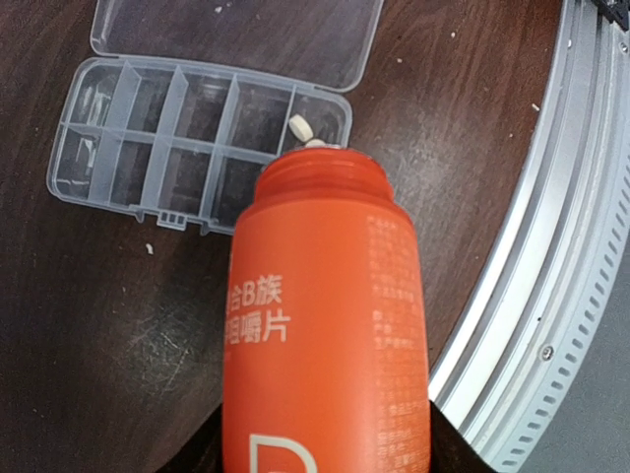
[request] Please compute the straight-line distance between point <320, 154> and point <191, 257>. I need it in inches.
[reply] I'd say 3.4 inches.
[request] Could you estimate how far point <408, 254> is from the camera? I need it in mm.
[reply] Roughly 75 millimetres from the viewpoint.
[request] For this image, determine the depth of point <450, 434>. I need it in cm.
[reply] 6.5 centimetres or so.
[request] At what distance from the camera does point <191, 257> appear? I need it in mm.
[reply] Roughly 139 millimetres.
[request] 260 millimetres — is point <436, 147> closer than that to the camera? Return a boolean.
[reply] True
